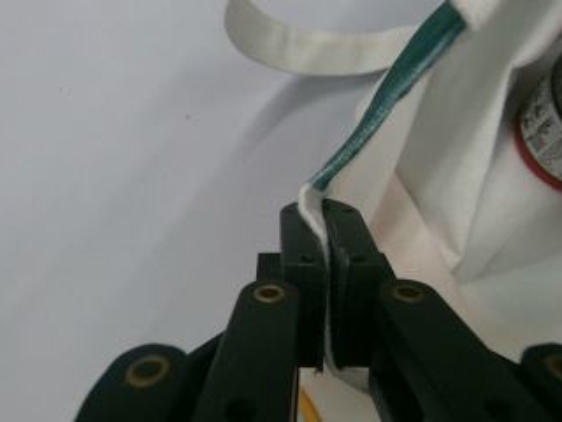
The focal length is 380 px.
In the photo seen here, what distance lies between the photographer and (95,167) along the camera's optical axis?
213 mm

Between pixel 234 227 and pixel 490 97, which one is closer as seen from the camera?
pixel 490 97

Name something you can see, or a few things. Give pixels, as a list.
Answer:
- green-trimmed hem (360, 132)

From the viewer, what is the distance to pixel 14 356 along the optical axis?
0.188 metres

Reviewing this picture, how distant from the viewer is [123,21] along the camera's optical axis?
9.50 inches

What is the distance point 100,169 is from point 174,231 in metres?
0.060

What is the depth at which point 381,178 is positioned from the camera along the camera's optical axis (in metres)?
0.136

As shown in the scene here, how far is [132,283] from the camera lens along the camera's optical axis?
0.190 meters

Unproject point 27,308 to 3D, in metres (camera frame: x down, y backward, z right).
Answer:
(0.051, -0.194, -0.132)

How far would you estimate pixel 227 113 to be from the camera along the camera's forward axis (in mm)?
211

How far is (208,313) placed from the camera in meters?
0.181

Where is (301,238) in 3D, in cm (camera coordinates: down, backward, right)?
(0.7, -9.1, 0.5)

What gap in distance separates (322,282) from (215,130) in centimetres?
14.8

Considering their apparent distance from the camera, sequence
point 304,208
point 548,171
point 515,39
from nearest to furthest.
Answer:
point 304,208, point 515,39, point 548,171

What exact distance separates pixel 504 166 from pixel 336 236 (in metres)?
0.134

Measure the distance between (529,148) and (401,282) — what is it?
137 millimetres

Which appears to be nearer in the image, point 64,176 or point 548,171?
point 548,171

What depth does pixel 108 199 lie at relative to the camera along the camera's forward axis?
0.206 metres
